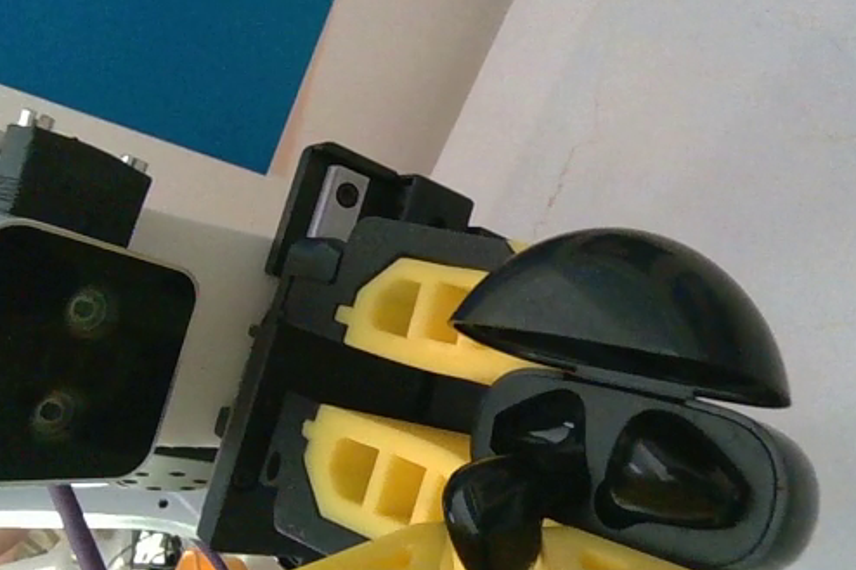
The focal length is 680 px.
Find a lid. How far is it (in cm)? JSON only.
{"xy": [633, 304], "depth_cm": 7.8}
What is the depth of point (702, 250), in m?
0.36
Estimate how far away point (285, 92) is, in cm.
63.6
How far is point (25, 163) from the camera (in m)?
0.11
